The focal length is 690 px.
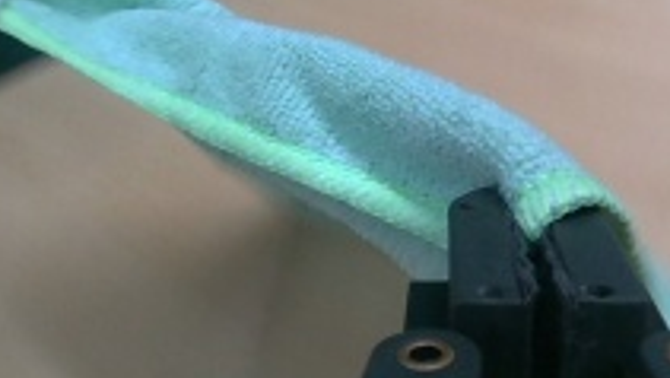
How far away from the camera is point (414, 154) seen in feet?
0.369

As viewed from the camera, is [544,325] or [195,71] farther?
[195,71]

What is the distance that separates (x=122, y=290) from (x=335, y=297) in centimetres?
10.8

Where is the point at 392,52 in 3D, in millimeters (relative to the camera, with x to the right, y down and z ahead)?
(41, -93, 472)

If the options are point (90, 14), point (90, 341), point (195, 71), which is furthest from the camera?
point (90, 341)

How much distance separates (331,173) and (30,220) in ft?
1.089

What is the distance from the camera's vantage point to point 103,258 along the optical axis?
0.376m

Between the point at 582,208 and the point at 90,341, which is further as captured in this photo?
the point at 90,341

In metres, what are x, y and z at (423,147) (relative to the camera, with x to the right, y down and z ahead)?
(0.015, -0.007, 0.110)

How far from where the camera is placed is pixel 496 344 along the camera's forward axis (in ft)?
0.241

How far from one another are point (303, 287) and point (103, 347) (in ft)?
0.300

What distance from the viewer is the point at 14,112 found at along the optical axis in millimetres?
514

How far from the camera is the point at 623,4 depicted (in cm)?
45.5

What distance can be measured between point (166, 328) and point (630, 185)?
230 millimetres

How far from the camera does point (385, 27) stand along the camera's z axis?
50.0 centimetres

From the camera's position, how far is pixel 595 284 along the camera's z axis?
2.83 inches

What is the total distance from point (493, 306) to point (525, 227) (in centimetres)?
2.0

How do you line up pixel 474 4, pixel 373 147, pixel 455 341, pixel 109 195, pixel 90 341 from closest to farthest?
pixel 455 341, pixel 373 147, pixel 90 341, pixel 109 195, pixel 474 4

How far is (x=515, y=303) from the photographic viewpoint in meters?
0.072

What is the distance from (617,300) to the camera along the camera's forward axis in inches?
2.70

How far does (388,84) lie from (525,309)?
2.30 inches

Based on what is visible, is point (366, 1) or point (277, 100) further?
point (366, 1)

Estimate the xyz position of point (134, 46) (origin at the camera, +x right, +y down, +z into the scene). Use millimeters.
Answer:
(-49, -36, 187)
